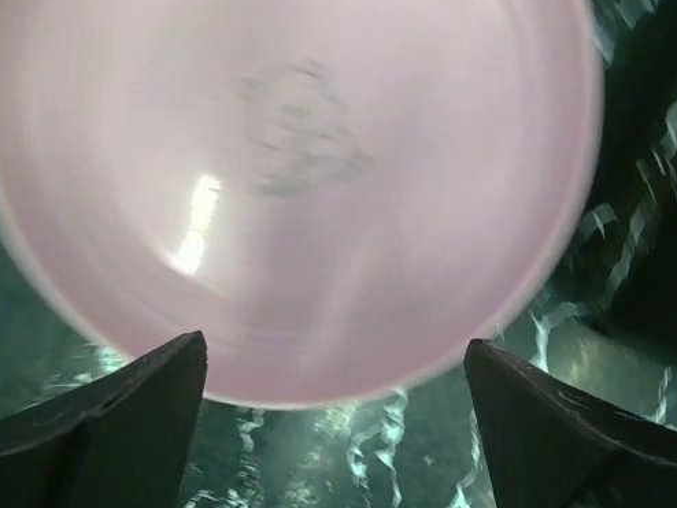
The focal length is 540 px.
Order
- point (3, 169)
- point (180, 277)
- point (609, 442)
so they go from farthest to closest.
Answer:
point (180, 277) → point (3, 169) → point (609, 442)

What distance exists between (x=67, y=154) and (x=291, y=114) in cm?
7.8

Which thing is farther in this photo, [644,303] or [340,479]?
[340,479]

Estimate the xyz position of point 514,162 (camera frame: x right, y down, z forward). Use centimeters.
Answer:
(6.3, -3.3, 19.2)

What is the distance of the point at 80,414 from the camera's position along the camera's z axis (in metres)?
0.087

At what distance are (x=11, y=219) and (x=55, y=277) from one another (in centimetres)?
2.2

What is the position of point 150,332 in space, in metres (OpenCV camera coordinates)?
(-0.066, 0.027, 0.185)

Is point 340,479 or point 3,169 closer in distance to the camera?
point 3,169

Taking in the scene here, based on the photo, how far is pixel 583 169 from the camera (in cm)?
17.8

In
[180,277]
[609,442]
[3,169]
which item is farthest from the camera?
[180,277]

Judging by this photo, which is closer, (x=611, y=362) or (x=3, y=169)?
(x=3, y=169)

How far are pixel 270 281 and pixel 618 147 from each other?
0.475 ft

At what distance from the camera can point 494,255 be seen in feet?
0.628

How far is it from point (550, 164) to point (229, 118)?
114mm

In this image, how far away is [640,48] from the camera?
0.206 metres

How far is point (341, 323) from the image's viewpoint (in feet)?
0.652

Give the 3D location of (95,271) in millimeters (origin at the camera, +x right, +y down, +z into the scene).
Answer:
(-84, 6, 184)

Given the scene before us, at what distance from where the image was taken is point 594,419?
0.089m

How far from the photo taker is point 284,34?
0.194 m

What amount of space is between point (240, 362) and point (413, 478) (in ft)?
0.294

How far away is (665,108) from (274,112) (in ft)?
0.495

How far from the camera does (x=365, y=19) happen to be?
194 millimetres

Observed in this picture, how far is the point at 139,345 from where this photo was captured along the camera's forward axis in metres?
0.180
